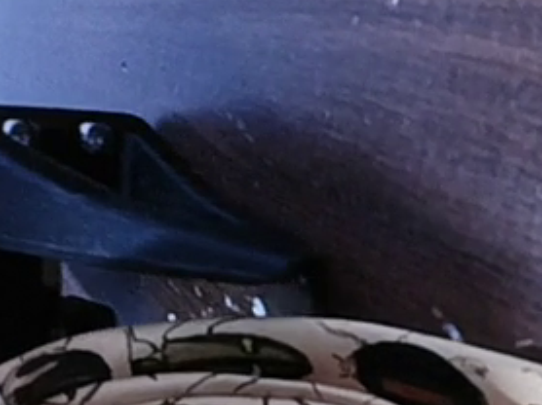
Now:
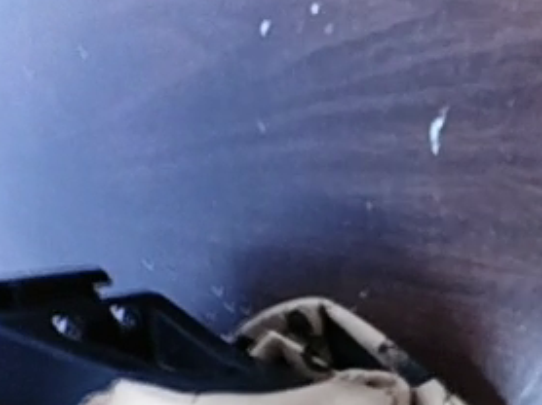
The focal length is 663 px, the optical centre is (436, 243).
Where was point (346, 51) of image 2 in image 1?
out of view
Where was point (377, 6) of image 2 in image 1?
out of view
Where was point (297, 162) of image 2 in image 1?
[457, 62]
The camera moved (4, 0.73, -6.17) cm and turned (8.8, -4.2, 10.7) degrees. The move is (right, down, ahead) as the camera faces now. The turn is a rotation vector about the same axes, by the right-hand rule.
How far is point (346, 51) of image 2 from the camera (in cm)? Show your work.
Match in image 1: out of view, so can't triangulate
Depth by eye ≈ 14.0 cm
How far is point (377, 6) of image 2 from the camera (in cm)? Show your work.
Match in image 1: out of view, so can't triangulate
Depth by eye ≈ 13.3 cm
